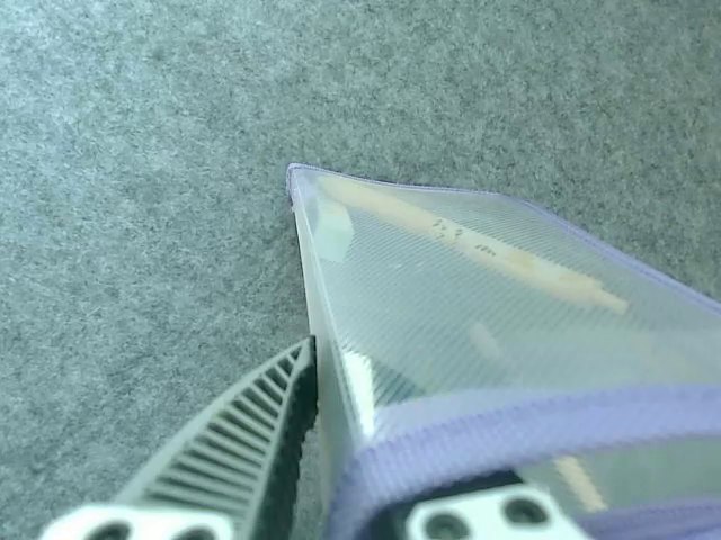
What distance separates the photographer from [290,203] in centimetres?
26.5

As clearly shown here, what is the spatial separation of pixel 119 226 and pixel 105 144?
0.130 ft

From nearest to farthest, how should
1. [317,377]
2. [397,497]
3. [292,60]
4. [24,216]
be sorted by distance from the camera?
[397,497] < [317,377] < [24,216] < [292,60]

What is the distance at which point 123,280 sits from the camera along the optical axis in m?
0.24

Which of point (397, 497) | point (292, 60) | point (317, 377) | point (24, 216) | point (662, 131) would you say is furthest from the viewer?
point (662, 131)

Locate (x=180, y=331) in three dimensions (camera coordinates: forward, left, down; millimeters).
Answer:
(246, 86, 29)

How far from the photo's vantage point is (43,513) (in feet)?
0.74

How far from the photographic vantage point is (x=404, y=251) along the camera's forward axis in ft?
0.62

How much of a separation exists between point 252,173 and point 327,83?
0.07 m

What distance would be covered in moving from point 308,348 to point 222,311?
4.97 inches

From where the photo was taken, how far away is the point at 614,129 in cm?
32.6

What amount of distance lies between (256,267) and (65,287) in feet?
0.28

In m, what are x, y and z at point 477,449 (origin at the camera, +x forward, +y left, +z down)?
(0.086, -0.020, 0.030)

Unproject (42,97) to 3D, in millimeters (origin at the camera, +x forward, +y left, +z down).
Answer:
(235, 146, -80)

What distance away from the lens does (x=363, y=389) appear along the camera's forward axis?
107mm

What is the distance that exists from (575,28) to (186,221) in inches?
10.44

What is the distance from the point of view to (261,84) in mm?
264

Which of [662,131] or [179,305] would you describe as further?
[662,131]

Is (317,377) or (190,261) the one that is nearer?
(317,377)

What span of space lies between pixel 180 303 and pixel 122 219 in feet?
0.16

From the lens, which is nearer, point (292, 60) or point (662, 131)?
point (292, 60)

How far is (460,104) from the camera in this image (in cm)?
29.6

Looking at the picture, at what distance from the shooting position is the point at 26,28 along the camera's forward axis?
0.23 meters
